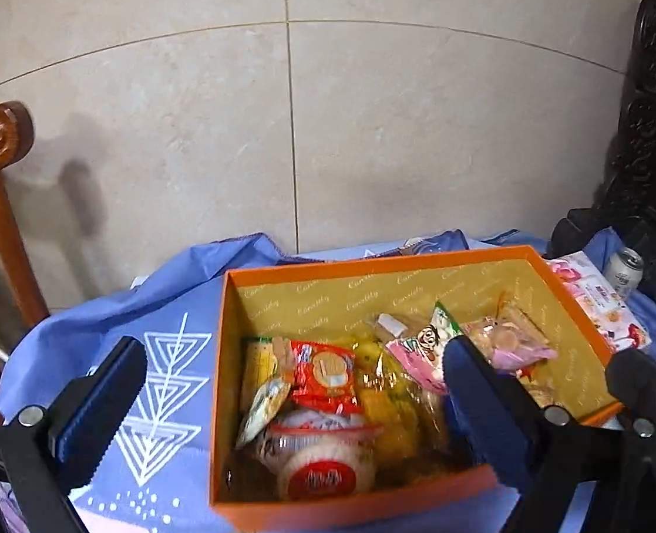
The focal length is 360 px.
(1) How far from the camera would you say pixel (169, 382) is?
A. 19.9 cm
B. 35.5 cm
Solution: B. 35.5 cm
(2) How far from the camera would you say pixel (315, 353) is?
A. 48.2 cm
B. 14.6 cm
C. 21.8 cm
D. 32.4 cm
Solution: D. 32.4 cm
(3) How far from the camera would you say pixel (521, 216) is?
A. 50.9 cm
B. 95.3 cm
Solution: A. 50.9 cm
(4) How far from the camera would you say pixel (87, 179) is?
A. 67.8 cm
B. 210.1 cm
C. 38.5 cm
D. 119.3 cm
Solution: C. 38.5 cm
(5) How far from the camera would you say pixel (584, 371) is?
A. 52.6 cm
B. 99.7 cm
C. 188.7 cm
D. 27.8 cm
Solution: D. 27.8 cm
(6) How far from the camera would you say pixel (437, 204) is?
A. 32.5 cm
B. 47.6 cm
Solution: B. 47.6 cm
